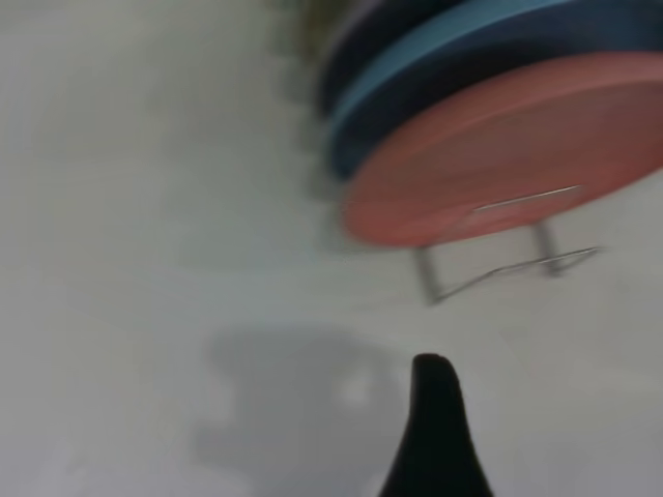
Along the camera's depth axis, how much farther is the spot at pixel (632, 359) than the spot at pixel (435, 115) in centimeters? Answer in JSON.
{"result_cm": 16.9}

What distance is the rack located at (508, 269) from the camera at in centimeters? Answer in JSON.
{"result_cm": 44.4}

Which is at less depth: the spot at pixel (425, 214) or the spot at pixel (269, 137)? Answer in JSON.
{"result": "spot at pixel (425, 214)"}

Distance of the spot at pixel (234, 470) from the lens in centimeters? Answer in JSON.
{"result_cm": 41.4}

